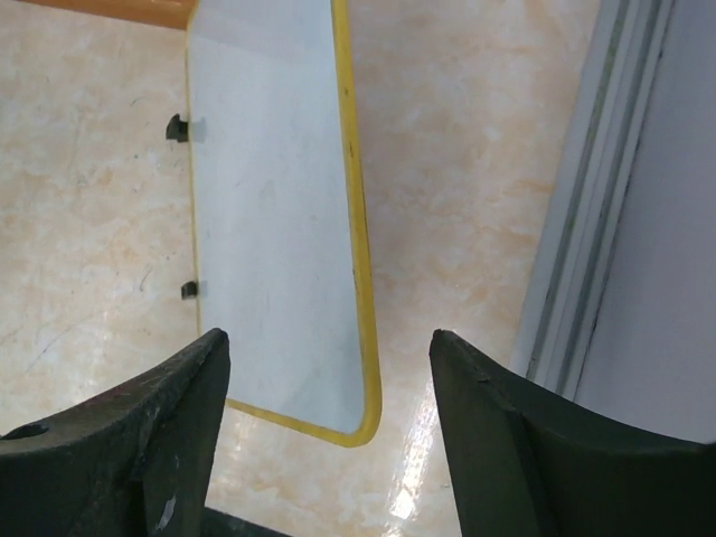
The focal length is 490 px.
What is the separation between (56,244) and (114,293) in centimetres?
8.2

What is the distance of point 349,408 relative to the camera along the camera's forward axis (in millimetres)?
211

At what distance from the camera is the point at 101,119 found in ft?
1.602

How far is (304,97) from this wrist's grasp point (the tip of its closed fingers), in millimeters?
143

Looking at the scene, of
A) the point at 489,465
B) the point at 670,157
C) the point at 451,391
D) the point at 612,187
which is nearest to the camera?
the point at 489,465

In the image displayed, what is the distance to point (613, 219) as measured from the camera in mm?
480

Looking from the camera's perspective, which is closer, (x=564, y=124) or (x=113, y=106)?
(x=564, y=124)

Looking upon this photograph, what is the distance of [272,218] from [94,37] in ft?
1.233

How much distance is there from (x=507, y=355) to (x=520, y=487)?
0.387 meters

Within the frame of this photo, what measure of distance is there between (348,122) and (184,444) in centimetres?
15.2

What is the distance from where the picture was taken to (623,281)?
465 mm

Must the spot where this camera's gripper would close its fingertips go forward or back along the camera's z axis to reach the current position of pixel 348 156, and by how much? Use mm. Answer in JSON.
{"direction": "forward", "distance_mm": 59}

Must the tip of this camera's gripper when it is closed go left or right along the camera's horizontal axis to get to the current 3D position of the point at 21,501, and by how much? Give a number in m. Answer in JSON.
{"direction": "left", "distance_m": 0.029}

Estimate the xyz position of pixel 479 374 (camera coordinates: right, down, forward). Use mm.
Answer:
(26, 23, 104)

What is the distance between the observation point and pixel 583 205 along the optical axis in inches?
18.23

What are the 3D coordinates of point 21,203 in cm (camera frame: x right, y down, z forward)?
(-34.7, -6.8, 48.8)

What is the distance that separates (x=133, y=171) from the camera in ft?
1.579

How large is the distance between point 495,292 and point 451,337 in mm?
331

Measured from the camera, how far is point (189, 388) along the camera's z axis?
0.340 ft

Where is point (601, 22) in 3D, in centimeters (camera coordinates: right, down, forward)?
(23.1, -23.3, 46.0)

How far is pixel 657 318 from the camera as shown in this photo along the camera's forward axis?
39.9cm

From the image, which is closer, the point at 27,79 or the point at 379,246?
the point at 379,246

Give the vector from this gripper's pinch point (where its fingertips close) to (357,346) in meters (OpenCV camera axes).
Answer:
(0.007, 0.011, 0.056)

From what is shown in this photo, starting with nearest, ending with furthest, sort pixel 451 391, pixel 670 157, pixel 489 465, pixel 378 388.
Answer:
pixel 489 465, pixel 451 391, pixel 378 388, pixel 670 157

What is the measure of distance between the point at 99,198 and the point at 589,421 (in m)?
0.511

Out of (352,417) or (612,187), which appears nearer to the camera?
(352,417)

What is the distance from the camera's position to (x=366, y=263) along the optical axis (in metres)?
0.205
